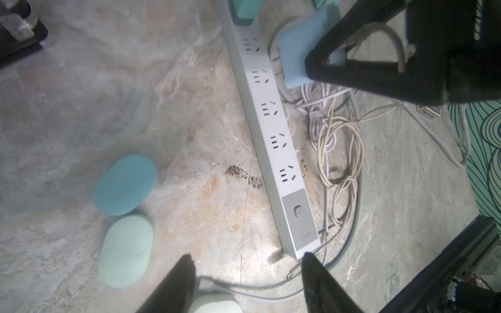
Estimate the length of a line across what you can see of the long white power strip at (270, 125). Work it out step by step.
Actual size ~ 5.0 cm
Opposite edges: (250, 131), (286, 121)
Size in the image = sqrt((286 - 250)**2 + (131 - 121)**2) = 37 px
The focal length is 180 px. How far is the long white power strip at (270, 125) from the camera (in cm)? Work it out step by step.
Depth = focal length * actual size / size in the image = 180 * 5.0 / 37 = 24.3 cm
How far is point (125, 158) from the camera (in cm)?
17.5
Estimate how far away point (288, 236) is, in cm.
22.7
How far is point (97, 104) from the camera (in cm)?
19.3
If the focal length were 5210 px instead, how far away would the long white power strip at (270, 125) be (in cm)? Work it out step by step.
Depth = focal length * actual size / size in the image = 5210 * 5.0 / 37 = 704.1 cm
